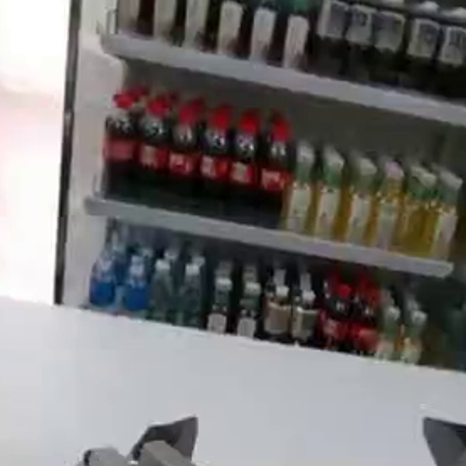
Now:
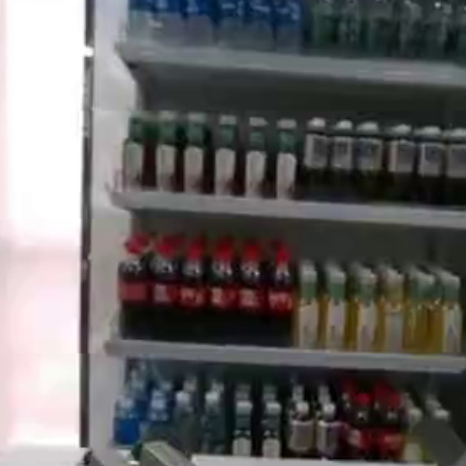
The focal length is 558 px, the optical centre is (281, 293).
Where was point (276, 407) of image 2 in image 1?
[256, 289]
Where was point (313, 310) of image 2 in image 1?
[306, 194]
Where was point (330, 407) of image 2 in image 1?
[310, 295]
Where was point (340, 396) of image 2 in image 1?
[321, 285]
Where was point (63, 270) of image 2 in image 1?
[44, 118]
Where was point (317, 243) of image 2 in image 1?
[319, 123]
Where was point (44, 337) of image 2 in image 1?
[24, 188]
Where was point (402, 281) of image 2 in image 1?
[402, 177]
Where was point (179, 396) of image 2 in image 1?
[159, 264]
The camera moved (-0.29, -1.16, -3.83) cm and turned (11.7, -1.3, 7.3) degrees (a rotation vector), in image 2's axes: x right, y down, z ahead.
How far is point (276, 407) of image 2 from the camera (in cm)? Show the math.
In image 1: (256, 289)
Lens distortion: small
With the camera's turn undone = (256, 289) rotated by (-11.7, 1.3, -7.3) degrees = (275, 407)
Disparity in x = 275 - 276 = -1 px, too small to triangulate
Depth: about 139.5 cm
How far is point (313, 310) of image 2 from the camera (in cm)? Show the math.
In image 1: (306, 194)
Lens distortion: small
With the camera's turn undone = (306, 194) rotated by (-11.7, 1.3, -7.3) degrees = (313, 305)
Disparity in y = 305 - 310 = -5 px, too small to triangulate
Depth: about 136.6 cm
